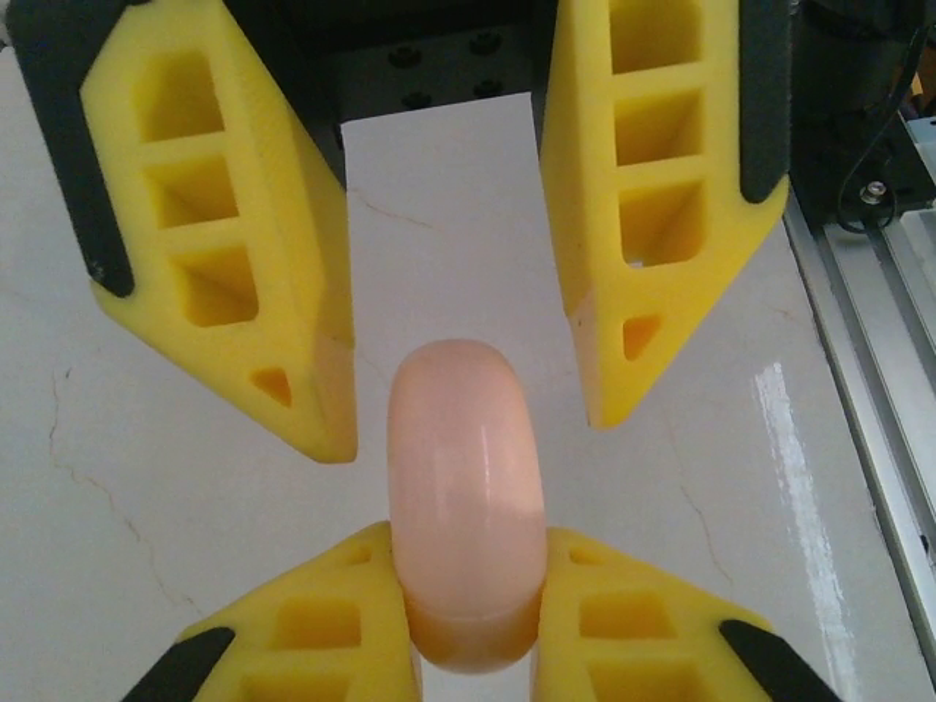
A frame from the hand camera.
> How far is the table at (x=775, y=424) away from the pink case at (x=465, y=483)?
Approximately 27.9 cm
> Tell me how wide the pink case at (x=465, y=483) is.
Approximately 1.9 cm
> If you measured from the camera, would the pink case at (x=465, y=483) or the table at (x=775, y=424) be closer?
The pink case
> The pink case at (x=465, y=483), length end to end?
Approximately 4.3 cm
